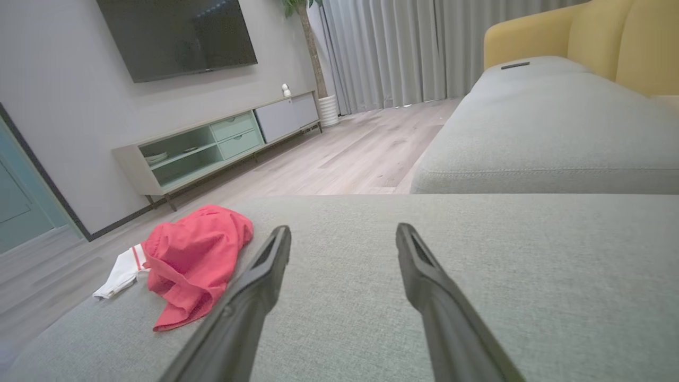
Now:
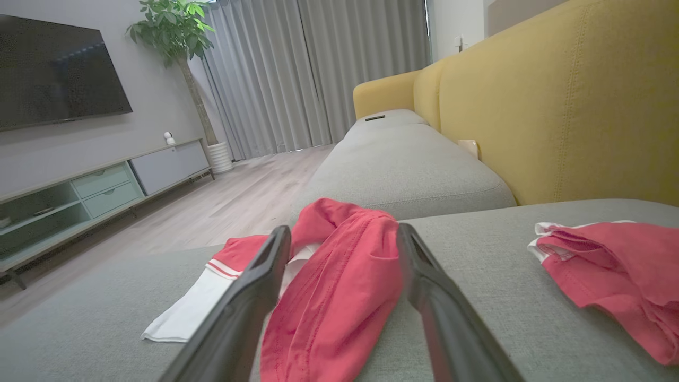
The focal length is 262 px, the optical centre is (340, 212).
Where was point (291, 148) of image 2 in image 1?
[399, 103]
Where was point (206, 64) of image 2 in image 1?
[323, 13]
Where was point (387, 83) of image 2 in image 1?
[533, 21]
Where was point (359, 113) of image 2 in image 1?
[490, 61]
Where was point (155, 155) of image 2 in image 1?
[275, 105]
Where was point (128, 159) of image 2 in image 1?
[253, 108]
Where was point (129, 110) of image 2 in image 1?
[255, 62]
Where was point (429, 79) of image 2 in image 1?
[605, 12]
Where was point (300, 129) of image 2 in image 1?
[412, 82]
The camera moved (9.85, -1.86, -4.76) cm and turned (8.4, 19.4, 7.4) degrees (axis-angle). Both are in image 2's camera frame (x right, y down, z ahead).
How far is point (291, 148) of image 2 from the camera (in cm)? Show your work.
Match in image 1: (399, 103)
Lens distortion: small
Without the rotation = (399, 103) rotated by (-8.4, -19.4, -7.4) degrees = (297, 146)
Parallax in x = 297 - 291 = 6 px, too small to triangulate
Depth by eye ≈ 391.3 cm
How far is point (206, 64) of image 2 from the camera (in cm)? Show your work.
Match in image 1: (323, 13)
Lens distortion: small
Without the rotation = (323, 13) rotated by (-8.4, -19.4, -7.4) degrees = (211, 62)
Parallax in x = 211 - 206 = 5 px, too small to triangulate
Depth by eye ≈ 354.1 cm
